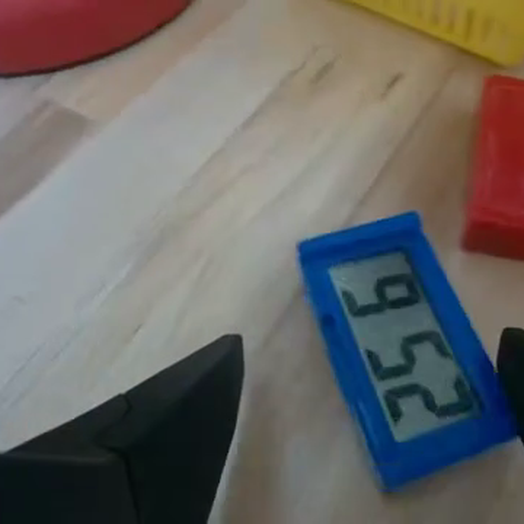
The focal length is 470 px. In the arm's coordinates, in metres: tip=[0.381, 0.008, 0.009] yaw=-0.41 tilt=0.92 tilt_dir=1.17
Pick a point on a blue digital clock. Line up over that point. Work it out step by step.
Blue digital clock: pixel (406, 347)
Going straight down, the gripper lands at: (376, 351)
Gap right in the picture ~ 0.007 m
Gap up in the picture ~ 0.001 m
Picture right, in the arm's axes = (cos(yaw), sin(yaw)) = (cos(-0.41), sin(-0.41)) = (0.917, -0.399)
Picture up, in the arm's axes = (-sin(yaw), cos(yaw)) = (0.399, 0.917)
Move = gap right * picture right + gap up * picture up = 0.007 * (0.917, -0.399) + 0.001 * (0.399, 0.917) = (0.007, -0.002) m
New position = tip + move = (0.381, 0.008) + (0.007, -0.002) = (0.388, 0.006) m
Distance to move = sqrt(0.007**2 + (-0.002)**2) = 0.007 m
Lined up before the move (within 0.02 m)? 0.007 < 0.02, so yes
